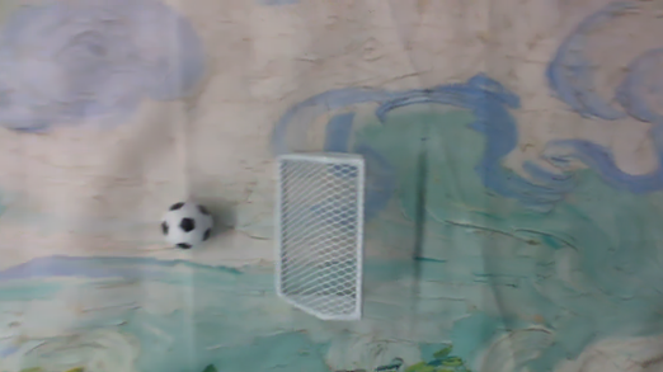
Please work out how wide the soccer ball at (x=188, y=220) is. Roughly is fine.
approximately 0.03 m
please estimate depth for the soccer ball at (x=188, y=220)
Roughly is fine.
approximately 0.40 m
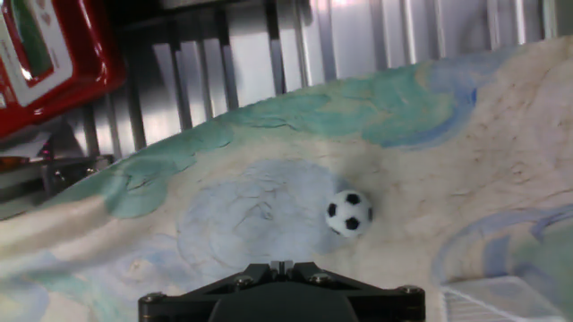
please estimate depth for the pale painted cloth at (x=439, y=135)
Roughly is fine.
approximately 0.31 m
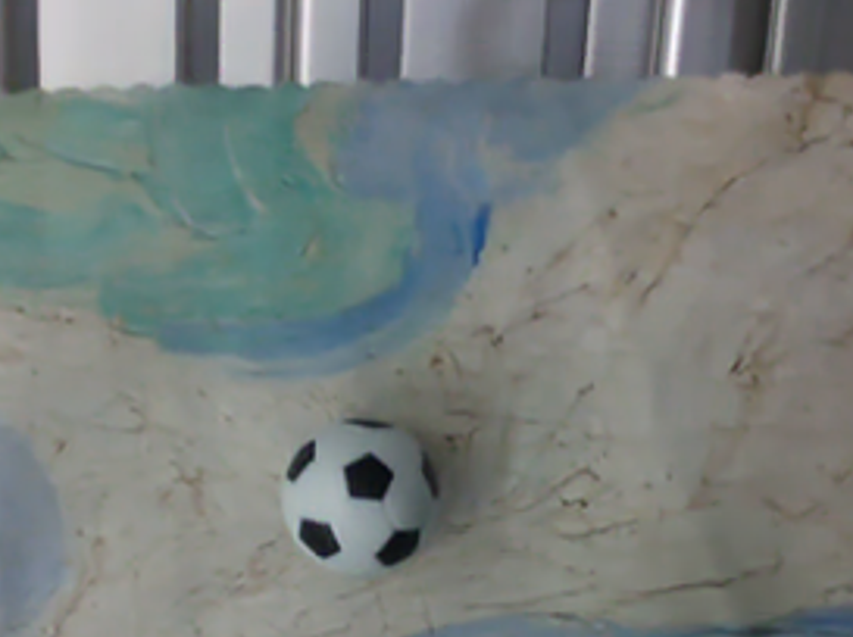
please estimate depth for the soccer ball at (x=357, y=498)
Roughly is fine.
approximately 0.29 m
